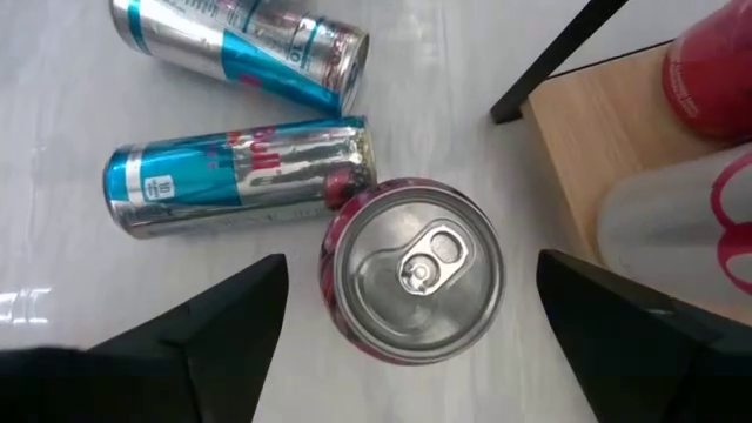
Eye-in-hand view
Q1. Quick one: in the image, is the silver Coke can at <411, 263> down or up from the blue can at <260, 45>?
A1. down

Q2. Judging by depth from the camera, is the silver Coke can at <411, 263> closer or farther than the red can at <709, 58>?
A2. closer

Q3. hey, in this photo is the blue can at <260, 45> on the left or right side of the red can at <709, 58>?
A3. left

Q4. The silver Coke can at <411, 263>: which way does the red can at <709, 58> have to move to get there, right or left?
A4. left

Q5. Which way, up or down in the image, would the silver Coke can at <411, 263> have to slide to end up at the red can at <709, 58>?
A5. up

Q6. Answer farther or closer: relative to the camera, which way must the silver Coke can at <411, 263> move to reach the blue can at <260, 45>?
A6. farther

